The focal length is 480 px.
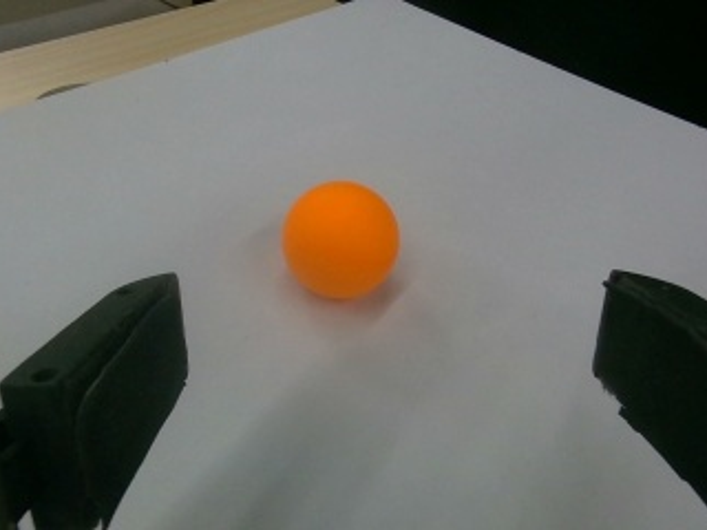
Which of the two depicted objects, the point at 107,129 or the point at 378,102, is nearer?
the point at 107,129

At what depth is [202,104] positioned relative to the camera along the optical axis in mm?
246

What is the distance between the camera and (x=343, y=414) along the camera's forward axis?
14.4 centimetres

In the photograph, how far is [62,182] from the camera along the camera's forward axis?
194 mm

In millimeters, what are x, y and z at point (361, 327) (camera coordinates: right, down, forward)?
(3, 22, 166)

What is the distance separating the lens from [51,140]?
0.212m

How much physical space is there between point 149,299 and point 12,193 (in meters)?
0.152

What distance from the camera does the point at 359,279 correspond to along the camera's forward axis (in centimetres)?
15.6

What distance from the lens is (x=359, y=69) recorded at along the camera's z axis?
29.2 centimetres

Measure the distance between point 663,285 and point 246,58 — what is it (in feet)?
0.885

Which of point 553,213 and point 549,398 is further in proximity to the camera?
point 553,213

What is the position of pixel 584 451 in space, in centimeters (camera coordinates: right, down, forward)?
(7.0, 5.7, 14.7)

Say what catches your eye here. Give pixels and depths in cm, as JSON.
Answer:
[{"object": "orange ball", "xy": [341, 239], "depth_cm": 15.0}, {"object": "white worktop", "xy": [491, 122], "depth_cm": 27.1}]

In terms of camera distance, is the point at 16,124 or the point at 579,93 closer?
the point at 16,124

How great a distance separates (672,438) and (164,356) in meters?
0.078

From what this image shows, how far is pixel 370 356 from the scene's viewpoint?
6.25 inches

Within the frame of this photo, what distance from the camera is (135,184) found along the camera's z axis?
0.655ft

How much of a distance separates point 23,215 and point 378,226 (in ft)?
0.452
